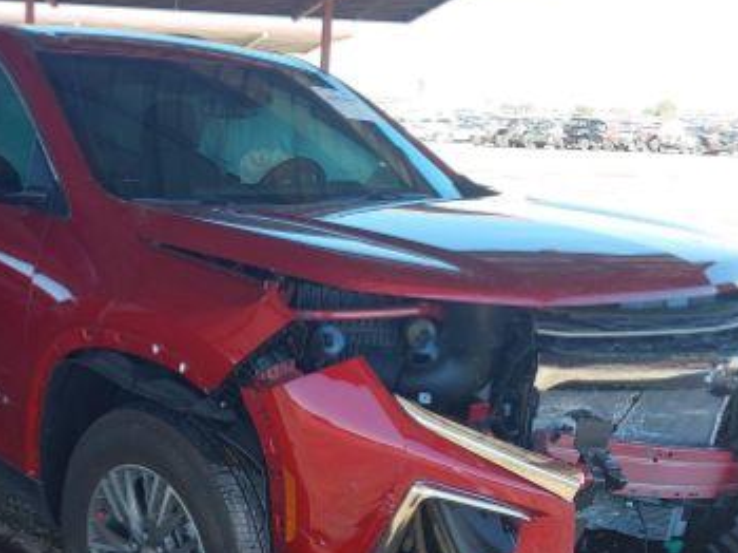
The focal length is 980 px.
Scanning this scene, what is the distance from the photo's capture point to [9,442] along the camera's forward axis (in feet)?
9.82

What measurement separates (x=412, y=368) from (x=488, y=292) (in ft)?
1.07

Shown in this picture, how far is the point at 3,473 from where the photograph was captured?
10.1 feet

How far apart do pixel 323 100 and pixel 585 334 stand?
6.61 feet

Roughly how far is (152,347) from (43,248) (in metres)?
0.60

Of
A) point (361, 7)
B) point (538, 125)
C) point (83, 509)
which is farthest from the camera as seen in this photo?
point (538, 125)

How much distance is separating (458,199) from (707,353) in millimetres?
1304

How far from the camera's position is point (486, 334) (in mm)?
2535

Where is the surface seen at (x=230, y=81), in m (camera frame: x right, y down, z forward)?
(-0.53, -0.75, 3.75)

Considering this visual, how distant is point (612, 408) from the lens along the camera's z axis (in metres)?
2.56

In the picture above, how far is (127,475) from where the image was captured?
2618mm

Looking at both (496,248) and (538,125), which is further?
(538,125)

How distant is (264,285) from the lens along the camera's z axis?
7.74ft

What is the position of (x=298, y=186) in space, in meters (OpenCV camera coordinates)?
(-0.26, -0.32, 3.53)

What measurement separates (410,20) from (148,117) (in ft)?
61.3

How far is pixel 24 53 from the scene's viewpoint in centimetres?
320

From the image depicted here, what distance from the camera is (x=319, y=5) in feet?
59.8

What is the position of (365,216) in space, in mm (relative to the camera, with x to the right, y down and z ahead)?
(-13, -180, 2979)

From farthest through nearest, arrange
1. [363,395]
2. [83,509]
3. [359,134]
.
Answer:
[359,134], [83,509], [363,395]

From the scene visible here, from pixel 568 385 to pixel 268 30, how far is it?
27287mm

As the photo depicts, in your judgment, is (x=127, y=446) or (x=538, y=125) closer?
(x=127, y=446)

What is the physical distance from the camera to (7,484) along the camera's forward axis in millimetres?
3105

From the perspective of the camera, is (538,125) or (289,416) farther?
(538,125)
